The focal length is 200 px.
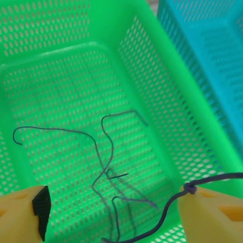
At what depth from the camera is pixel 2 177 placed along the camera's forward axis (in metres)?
0.205

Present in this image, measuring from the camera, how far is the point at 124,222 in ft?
0.859

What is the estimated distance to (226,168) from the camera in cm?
22.9

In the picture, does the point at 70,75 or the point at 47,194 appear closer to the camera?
the point at 47,194

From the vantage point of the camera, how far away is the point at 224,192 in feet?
0.772

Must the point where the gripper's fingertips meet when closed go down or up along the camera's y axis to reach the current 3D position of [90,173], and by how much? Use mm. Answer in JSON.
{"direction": "down", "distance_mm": 37}

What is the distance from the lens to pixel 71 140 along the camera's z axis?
0.915 feet

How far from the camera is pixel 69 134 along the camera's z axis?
11.04 inches

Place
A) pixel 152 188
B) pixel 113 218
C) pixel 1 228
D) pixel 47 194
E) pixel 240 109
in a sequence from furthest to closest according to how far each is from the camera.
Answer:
pixel 240 109 > pixel 152 188 > pixel 113 218 > pixel 47 194 > pixel 1 228

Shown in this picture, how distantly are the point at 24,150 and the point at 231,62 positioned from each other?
40.9cm

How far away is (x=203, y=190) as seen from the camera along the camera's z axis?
0.279 feet

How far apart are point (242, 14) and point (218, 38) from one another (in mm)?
69

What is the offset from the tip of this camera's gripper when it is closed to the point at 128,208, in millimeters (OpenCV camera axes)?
(13, 83, 175)

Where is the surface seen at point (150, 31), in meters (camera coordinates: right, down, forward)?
(0.038, -0.118, 0.263)

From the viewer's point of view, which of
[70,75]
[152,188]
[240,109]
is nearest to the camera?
[152,188]

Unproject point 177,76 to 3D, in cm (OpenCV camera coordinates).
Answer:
(6.9, -5.6, 24.8)

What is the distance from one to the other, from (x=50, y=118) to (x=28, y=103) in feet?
0.127

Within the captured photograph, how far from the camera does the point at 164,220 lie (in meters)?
0.271

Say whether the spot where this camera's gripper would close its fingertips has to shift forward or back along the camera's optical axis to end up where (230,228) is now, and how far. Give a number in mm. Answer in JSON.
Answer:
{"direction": "back", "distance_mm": 35}

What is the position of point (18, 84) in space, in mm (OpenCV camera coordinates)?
(-152, -54, 283)

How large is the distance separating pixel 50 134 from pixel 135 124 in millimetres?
128

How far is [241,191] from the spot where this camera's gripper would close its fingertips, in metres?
0.189

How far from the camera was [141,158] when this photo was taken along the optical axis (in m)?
0.296

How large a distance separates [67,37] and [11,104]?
0.133 meters

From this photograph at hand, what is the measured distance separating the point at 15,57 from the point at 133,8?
0.186 metres

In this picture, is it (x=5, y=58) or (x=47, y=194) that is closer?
(x=47, y=194)

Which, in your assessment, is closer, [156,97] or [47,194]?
[47,194]
